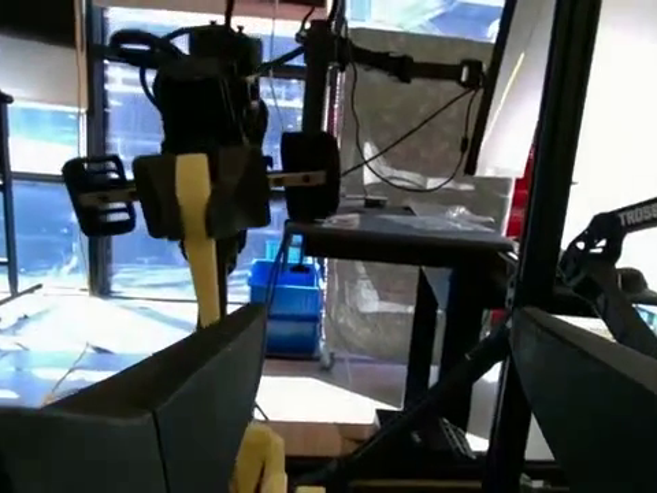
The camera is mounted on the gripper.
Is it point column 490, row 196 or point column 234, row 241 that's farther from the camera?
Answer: Point column 490, row 196
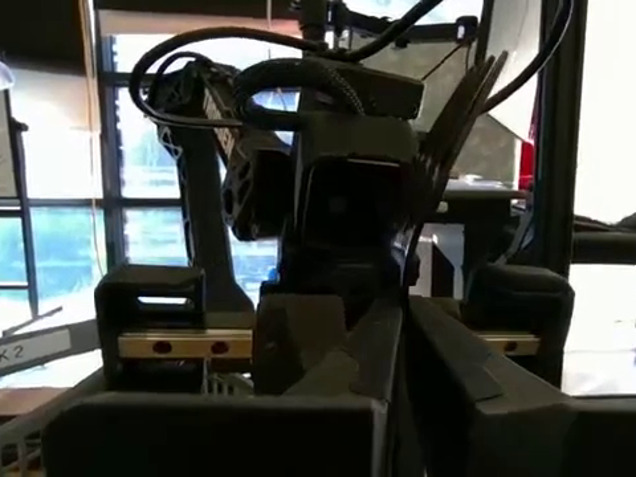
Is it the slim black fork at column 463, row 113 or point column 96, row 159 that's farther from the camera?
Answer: Point column 96, row 159
